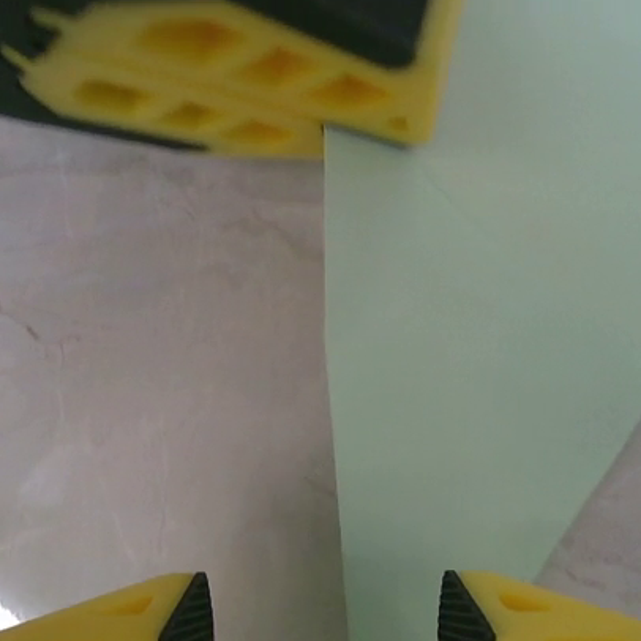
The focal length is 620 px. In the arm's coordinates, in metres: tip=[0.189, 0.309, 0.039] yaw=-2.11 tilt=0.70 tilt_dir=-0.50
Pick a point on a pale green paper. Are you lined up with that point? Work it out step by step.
Pale green paper: at (528, 266)
Going straight down, the gripper lands at: (328, 583)
Gap right in the image: about 0.043 m
Gap up in the image: about 0.064 m
Image right, in the arm's axes = (cos(yaw), sin(yaw)) = (cos(-2.11), sin(-2.11)) = (-0.513, -0.858)
Image up, in the arm's axes = (-sin(yaw), cos(yaw)) = (0.858, -0.513)
Move = gap right * image right + gap up * image up = 0.043 * (-0.513, -0.858) + 0.064 * (0.858, -0.513) = (0.033, -0.070) m
Target = tip + move = (0.189, 0.309) + (0.033, -0.070) = (0.222, 0.239) m
Distance to move = sqrt(0.033^2 + (-0.070)^2) = 0.077 m
Lined up (within 0.02 m)? 0.077 >= 0.02, so no
